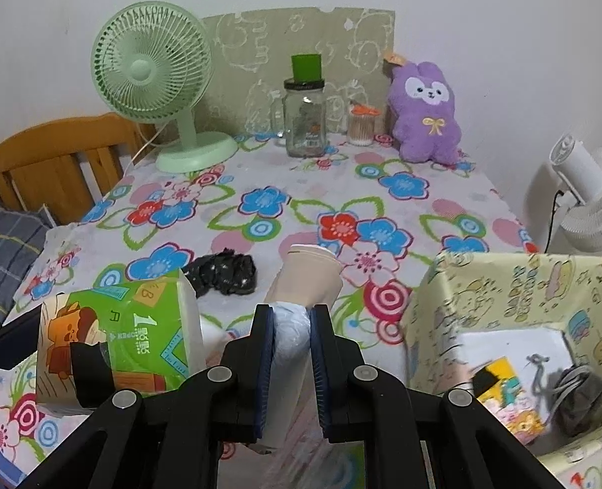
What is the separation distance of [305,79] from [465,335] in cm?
44.5

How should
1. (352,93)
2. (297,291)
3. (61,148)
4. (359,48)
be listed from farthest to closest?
(61,148), (352,93), (359,48), (297,291)

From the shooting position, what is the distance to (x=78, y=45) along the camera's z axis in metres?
0.498

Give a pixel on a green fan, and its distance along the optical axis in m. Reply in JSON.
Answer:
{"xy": [153, 70], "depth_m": 0.371}

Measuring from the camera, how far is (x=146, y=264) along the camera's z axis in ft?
1.121

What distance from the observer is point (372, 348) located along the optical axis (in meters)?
0.252

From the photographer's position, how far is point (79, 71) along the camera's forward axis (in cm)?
54.2

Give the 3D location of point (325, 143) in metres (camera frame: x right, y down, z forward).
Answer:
(0.046, -0.184, 0.540)

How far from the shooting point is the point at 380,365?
0.238 metres

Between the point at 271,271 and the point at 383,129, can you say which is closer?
the point at 271,271

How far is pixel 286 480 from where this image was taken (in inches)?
6.15

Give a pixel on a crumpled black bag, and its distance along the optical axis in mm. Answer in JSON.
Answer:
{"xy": [225, 275], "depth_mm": 289}

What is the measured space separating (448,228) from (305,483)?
0.339m

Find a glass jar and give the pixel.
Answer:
[305, 120]

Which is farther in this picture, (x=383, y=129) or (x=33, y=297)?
(x=383, y=129)

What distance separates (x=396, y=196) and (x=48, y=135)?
920 mm

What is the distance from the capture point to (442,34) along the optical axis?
1.580 feet

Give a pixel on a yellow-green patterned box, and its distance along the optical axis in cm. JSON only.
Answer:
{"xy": [517, 295], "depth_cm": 20.3}

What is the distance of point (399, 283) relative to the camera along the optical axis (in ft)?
1.009

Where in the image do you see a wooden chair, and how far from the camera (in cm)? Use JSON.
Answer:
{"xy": [43, 165], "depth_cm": 68.2}

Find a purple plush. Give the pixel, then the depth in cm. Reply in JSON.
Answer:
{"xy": [427, 115], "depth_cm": 48.8}

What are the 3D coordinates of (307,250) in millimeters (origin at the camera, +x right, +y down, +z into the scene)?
(3, 3, 145)

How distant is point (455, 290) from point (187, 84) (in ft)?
1.484
